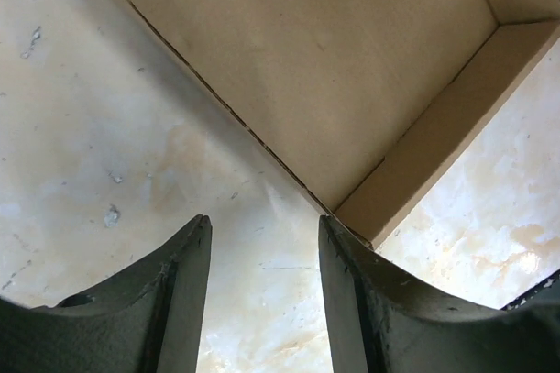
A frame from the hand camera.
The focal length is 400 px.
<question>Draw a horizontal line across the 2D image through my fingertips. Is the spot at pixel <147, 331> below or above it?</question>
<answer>Below</answer>
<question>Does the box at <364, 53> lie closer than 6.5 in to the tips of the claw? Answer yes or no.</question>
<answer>Yes</answer>
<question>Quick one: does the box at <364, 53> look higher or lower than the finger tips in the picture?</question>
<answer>Higher</answer>
